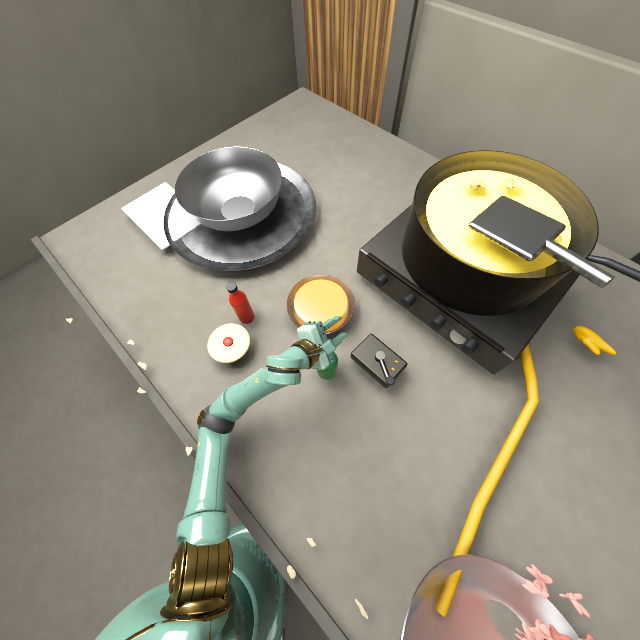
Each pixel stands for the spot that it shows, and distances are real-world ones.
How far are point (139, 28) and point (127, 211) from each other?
1.513 meters

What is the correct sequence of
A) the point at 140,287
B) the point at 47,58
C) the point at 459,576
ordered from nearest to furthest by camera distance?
the point at 459,576, the point at 140,287, the point at 47,58

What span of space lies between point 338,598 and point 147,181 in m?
1.701

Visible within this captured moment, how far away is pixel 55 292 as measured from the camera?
215.7cm

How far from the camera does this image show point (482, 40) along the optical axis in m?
1.189

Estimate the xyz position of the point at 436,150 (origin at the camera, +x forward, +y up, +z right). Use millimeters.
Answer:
(1618, 885, 608)

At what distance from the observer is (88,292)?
116.2 cm

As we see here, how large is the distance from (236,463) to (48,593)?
4.599 feet

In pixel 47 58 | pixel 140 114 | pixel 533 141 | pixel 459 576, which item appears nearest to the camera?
pixel 459 576

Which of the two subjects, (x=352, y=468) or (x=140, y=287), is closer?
(x=352, y=468)

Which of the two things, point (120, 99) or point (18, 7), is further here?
point (120, 99)

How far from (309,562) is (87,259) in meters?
1.318

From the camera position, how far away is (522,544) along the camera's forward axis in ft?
2.561

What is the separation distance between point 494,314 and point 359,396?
1.504 ft

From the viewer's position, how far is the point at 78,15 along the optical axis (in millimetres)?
1695

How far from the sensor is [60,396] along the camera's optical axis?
1.821 metres

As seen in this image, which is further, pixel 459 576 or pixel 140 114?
pixel 140 114

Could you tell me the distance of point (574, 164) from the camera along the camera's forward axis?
1.237 metres

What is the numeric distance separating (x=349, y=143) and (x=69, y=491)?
226.0cm

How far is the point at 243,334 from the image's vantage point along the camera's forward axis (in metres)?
1.002

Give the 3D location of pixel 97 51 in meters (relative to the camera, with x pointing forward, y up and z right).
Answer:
(1.837, 1.590, -1.318)

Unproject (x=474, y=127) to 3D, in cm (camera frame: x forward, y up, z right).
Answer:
(141.3, 87.7, 70.4)

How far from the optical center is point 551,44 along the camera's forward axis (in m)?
1.064
